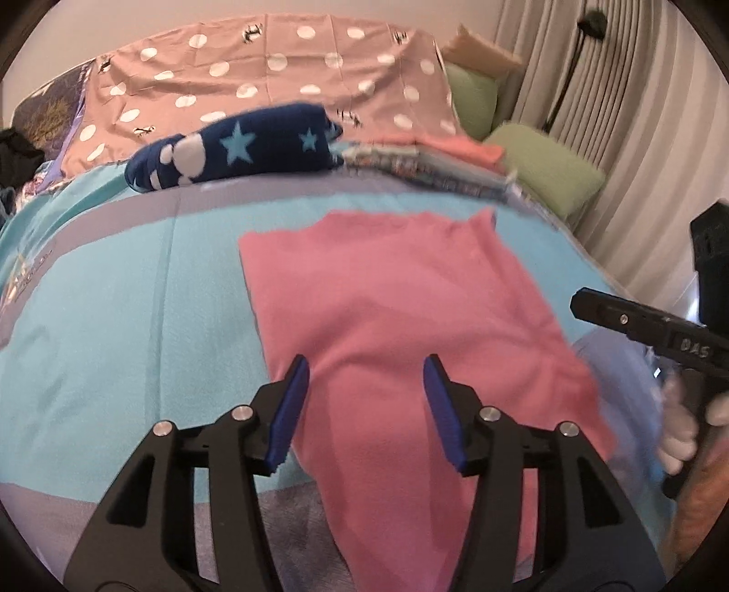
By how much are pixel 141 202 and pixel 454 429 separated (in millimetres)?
377

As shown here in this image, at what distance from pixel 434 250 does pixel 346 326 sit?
0.117 m

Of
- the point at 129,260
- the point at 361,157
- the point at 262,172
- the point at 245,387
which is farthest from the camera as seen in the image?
the point at 361,157

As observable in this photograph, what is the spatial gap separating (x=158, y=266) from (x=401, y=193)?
28.3 cm

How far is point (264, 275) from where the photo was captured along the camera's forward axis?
0.175m

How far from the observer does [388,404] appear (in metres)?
0.120

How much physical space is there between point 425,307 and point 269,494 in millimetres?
138

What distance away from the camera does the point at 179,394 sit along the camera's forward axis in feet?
0.409

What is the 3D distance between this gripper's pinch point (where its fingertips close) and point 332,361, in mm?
15

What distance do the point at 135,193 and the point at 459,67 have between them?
1351mm

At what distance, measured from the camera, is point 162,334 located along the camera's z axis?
147mm

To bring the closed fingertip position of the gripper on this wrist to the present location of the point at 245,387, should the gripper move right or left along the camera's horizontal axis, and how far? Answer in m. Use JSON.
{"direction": "left", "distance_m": 0.066}

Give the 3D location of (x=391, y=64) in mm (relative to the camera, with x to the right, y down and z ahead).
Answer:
(103, -857, 815)

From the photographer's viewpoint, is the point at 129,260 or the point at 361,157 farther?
the point at 361,157

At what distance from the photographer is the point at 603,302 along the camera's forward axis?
0.125 metres

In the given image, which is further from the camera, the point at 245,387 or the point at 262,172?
the point at 262,172

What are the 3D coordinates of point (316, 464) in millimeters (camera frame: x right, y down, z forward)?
(-20, 74, 100)

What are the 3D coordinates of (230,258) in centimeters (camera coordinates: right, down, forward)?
(-10.7, -2.4, 20.5)

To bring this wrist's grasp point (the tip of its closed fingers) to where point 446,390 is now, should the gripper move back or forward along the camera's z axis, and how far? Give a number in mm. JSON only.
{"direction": "back", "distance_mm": 40}

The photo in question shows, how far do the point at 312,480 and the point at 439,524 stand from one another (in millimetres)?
64

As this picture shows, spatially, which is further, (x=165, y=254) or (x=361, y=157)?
(x=361, y=157)

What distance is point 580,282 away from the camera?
12.37 inches

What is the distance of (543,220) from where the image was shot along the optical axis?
519 mm

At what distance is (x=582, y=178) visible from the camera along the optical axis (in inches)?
28.91

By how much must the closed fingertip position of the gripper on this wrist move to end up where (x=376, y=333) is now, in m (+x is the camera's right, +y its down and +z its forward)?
(0.006, -0.012, 0.014)

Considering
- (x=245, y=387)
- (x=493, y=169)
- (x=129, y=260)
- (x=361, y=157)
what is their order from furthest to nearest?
(x=361, y=157) → (x=493, y=169) → (x=129, y=260) → (x=245, y=387)

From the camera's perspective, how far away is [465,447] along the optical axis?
6.4cm
